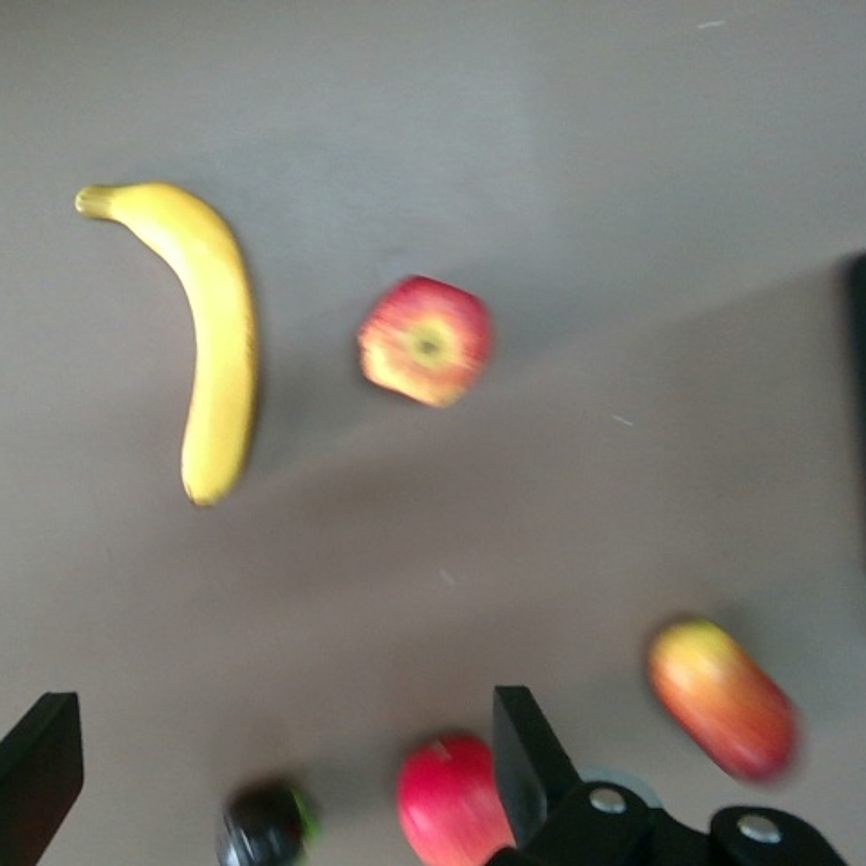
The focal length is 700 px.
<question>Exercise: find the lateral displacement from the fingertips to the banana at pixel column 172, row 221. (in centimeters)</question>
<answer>Lining my fingers up with the banana at pixel column 172, row 221 takes a sideways move of 7.9 cm to the left.</answer>
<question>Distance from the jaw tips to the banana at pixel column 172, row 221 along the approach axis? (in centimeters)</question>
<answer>Counting only the direction the gripper points, the banana at pixel column 172, row 221 is ahead of the jaw tips by 23.1 cm.</answer>
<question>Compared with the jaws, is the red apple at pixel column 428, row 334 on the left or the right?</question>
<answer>From the hand's current position, the red apple at pixel column 428, row 334 is to the right.</answer>
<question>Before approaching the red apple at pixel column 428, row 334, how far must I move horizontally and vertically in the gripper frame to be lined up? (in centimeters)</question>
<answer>Aligning the claw with the red apple at pixel column 428, row 334 in the tool frame takes 5.8 cm to the right and 9.9 cm up.</answer>
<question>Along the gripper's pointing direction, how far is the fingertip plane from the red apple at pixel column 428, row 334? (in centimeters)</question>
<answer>Ignoring sideways offset, the red apple at pixel column 428, row 334 is ahead of the fingertips along the gripper's axis by 20.7 cm.</answer>
